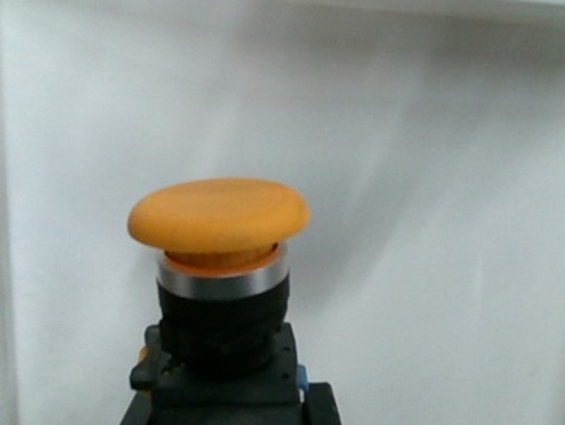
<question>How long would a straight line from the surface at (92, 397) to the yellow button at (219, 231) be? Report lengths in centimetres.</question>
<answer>11.5</answer>
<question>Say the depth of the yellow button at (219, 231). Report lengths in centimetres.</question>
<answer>12.3</answer>
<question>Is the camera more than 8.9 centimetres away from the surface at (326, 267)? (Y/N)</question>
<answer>Y.</answer>
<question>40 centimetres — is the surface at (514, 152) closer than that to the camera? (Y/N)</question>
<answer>Y.</answer>
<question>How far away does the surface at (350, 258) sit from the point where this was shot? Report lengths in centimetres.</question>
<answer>20.3</answer>
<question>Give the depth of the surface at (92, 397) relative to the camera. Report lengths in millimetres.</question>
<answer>204</answer>
